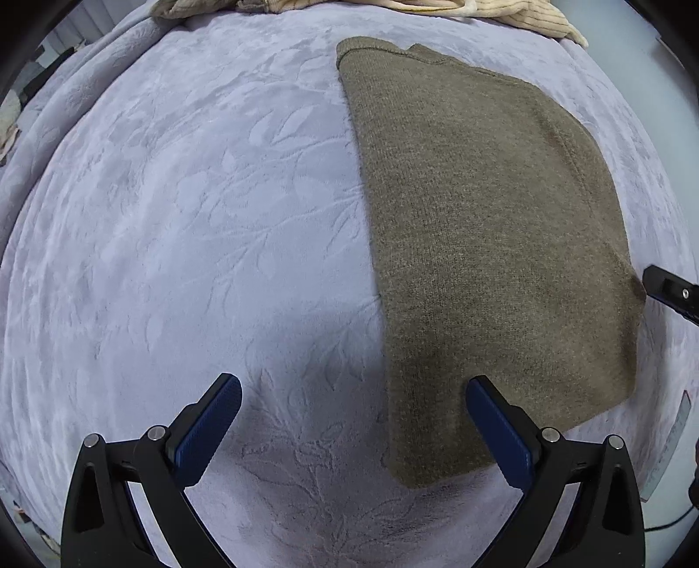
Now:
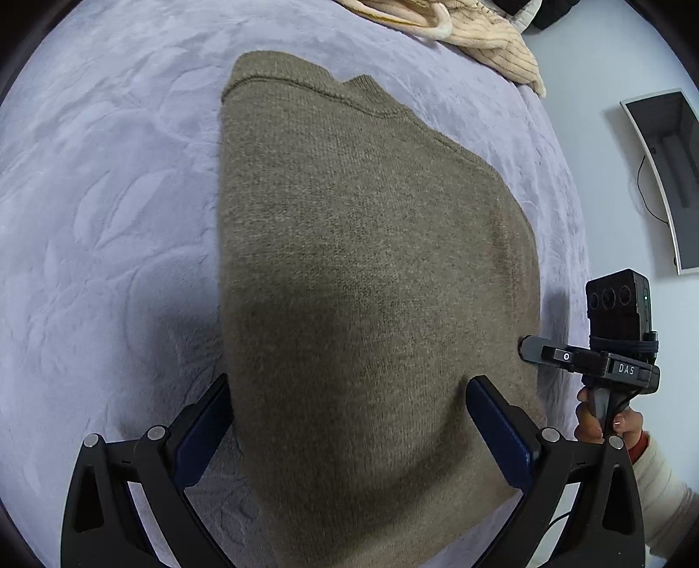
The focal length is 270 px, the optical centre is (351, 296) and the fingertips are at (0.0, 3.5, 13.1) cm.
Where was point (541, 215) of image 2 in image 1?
[602, 134]
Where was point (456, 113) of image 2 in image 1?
[501, 63]
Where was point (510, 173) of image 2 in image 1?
[563, 102]
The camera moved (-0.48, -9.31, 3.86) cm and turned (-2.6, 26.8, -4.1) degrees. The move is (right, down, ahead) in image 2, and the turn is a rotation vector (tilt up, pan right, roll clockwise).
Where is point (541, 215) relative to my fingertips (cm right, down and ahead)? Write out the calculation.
Same point in image 1: (602, 134)
Lens distortion: too large to triangulate
Depth by eye ≈ 23.4 cm
Right of the camera ≈ 20.9 cm
Down from the camera ≈ -8.9 cm
From the fingertips = (right, down, depth) − fingertips = (20.9, -8.9, 23.4) − (0.0, 3.5, 13.1) = (20.9, -12.4, 10.3) cm
Between the fingers? no
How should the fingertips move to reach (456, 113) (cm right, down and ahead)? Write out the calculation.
Same point in image 1: (501, 63)
Lens distortion: too large to triangulate
Depth by eye ≈ 18.5 cm
Right of the camera ≈ 9.2 cm
Down from the camera ≈ -16.2 cm
From the fingertips = (right, down, depth) − fingertips = (9.2, -16.2, 18.5) − (0.0, 3.5, 13.1) = (9.2, -19.7, 5.4) cm
Between the fingers? no
